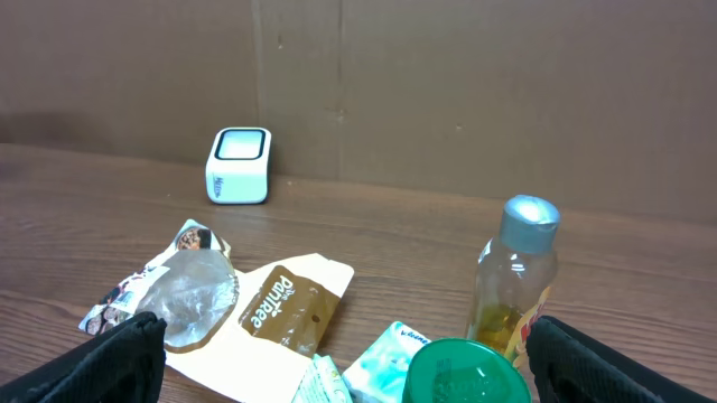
### How far must the end effector move forward until its tips are level with the snack bag at (248, 319), in centimetres? No need to be exact.
14

### How far must the end effector move forward until its tips are level with the bottle, in centimetres? No need to be exact.
11

### How far must the end effector move forward until its tips are level with the green-lidded jar at (462, 373), in centimetres? No need to be exact.
7

### left or right to line up w/ the snack bag at (248, 319)?
left

### Looking at this wrist-camera photo, should the end effector go up or down to be pointed right at the green-lidded jar at (462, 373)?
down

### Left or right: where is the green-lidded jar at (462, 373) relative to the jaws?
right

### Sideways move to line up with the bottle, please. (Unit: centimetres) No need to be exact. Use signs: + is left.
-10

